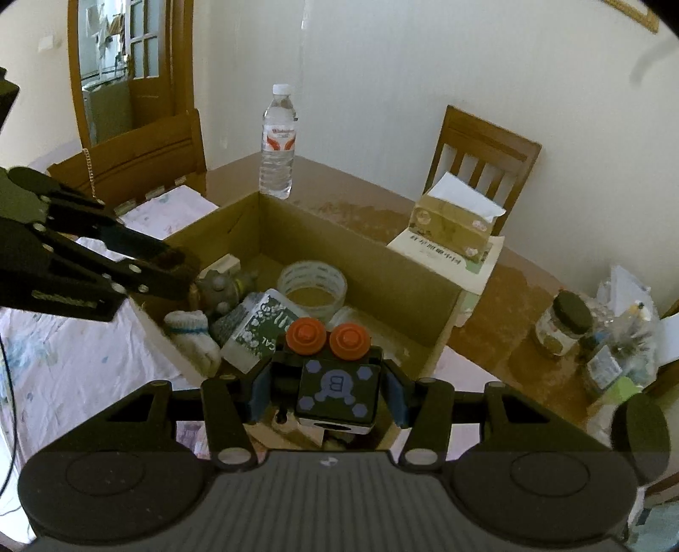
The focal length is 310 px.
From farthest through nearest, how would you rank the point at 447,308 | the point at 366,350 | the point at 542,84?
the point at 542,84
the point at 447,308
the point at 366,350

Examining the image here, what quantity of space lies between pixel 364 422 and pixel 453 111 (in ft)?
3.977

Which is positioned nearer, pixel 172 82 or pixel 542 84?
pixel 542 84

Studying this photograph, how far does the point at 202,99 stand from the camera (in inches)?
68.81

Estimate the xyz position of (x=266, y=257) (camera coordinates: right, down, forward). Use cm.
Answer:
(-9.0, -4.9, 45.6)

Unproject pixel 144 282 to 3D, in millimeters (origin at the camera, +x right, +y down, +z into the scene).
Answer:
(-98, -5, 149)

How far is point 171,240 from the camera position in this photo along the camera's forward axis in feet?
1.021

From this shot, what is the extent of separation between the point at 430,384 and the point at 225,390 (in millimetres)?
64

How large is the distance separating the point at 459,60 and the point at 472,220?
88.4 cm

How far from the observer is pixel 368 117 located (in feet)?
4.058

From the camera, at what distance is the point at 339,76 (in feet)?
3.893

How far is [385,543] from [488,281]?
517mm

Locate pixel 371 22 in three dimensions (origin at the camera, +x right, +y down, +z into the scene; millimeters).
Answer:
(180, -1106, 945)

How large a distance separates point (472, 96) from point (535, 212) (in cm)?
50.6

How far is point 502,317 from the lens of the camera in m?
0.424

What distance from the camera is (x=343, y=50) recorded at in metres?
1.097

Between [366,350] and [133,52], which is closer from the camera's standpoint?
[366,350]

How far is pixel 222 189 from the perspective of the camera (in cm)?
60.1

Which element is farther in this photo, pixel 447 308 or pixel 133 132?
pixel 133 132

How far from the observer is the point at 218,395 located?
84 mm

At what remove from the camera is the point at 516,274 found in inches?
19.75

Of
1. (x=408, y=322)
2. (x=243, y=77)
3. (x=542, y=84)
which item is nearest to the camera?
(x=408, y=322)

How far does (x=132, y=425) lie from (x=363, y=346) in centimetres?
9.3
